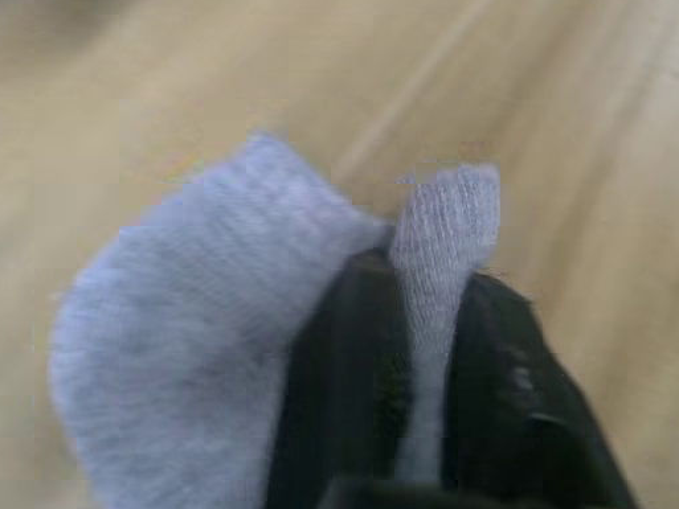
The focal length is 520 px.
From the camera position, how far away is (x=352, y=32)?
138 mm

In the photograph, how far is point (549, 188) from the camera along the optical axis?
4.75 inches

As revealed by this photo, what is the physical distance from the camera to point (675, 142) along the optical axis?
0.418 feet

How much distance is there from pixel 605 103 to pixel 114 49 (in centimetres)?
12.7

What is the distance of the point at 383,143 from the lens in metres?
0.124

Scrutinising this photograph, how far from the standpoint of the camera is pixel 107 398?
0.244 feet

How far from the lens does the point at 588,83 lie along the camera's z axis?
0.134 meters

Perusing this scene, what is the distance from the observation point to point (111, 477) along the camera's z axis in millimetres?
72

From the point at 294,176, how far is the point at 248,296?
22 mm

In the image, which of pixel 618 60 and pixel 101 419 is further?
pixel 618 60

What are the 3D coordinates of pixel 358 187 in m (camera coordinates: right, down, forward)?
(0.004, -0.015, 0.118)

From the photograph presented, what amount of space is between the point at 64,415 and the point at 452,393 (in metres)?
0.054

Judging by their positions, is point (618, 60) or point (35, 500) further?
point (618, 60)

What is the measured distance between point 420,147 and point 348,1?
51 millimetres

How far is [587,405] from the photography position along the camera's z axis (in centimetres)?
6.4

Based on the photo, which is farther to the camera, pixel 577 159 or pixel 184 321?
pixel 577 159

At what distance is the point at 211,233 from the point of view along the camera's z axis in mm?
84

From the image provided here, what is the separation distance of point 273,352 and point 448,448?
3.0 cm

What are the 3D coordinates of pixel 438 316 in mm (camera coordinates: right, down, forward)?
(15, 10, 80)

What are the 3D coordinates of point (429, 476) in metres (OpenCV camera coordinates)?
(0.013, 0.031, 0.073)

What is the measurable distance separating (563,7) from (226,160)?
114mm
